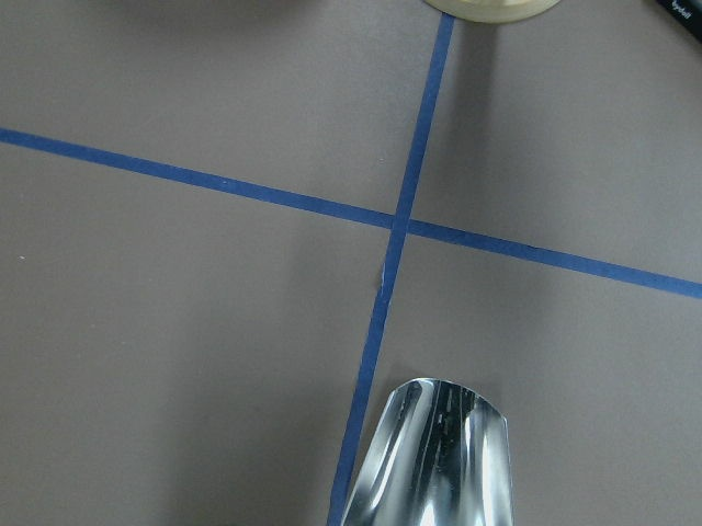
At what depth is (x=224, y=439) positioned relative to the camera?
320mm

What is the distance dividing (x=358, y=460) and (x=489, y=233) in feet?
0.557

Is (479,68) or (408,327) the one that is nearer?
(408,327)

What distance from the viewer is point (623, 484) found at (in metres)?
0.314

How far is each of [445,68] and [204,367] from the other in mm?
262

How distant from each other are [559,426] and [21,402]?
0.344m

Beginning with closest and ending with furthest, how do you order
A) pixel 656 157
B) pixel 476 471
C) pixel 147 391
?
1. pixel 476 471
2. pixel 147 391
3. pixel 656 157

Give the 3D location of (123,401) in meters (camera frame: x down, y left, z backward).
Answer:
(0.090, 0.146, -0.324)

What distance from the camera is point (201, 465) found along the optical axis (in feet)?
1.042

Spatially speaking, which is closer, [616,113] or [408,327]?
[408,327]

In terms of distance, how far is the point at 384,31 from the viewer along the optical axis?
14.26 inches

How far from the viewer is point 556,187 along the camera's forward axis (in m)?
0.344

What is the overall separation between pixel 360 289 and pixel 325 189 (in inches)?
2.87

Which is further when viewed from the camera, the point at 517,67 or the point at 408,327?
the point at 517,67

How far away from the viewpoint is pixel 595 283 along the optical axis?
1.095 ft

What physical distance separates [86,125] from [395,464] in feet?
1.004

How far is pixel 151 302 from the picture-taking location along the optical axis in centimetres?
33.3

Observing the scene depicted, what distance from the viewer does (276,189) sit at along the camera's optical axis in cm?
34.5

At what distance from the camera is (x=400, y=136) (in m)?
0.350

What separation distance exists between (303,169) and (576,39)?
21.5 cm

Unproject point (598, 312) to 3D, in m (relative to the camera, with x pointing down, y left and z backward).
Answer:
(0.034, -0.161, -0.331)

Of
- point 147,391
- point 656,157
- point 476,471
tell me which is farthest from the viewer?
point 656,157

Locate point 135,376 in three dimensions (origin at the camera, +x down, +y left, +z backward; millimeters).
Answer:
(74, 140, -326)
